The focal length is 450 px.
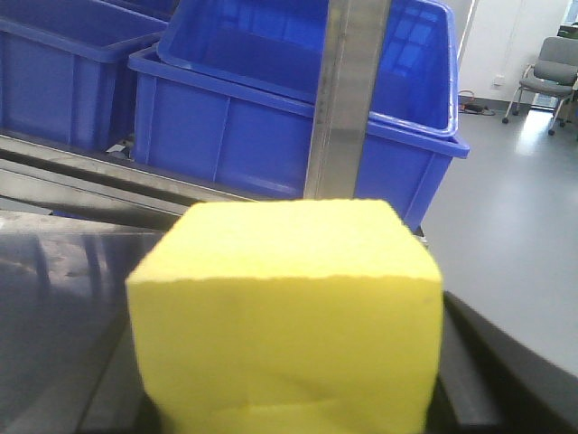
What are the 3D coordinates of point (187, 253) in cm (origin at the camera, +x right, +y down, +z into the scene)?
(-1.8, 0.9, 8.2)

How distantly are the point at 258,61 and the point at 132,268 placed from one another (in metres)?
0.473

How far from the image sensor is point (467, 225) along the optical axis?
2343 millimetres

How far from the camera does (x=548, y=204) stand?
2734mm

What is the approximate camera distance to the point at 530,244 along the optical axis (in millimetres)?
2252

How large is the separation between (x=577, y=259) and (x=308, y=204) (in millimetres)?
2528

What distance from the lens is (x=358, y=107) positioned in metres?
0.516

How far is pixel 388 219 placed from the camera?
0.097 m

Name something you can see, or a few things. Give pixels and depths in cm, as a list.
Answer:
- yellow foam block (290, 316): 7.5 cm
- steel shelf post (348, 89): 50.7 cm

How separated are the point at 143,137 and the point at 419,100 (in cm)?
46.8

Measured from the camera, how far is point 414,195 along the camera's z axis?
64.4cm

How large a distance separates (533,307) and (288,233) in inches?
79.28

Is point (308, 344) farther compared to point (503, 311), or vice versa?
point (503, 311)

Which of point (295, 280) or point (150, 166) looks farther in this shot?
point (150, 166)

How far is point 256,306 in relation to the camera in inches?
2.94

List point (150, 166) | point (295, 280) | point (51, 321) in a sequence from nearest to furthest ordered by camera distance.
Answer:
1. point (295, 280)
2. point (51, 321)
3. point (150, 166)

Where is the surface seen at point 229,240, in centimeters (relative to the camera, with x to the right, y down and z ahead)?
(-1.1, 0.7, 8.6)

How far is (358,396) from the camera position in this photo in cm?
8.3
